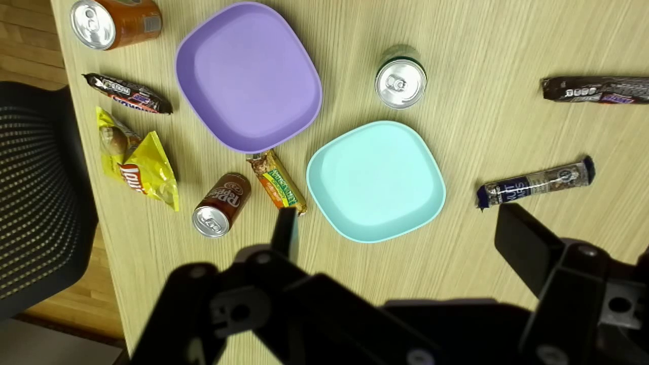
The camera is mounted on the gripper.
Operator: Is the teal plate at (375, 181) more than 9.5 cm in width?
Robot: Yes.
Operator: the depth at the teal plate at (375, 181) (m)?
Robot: About 0.573 m.
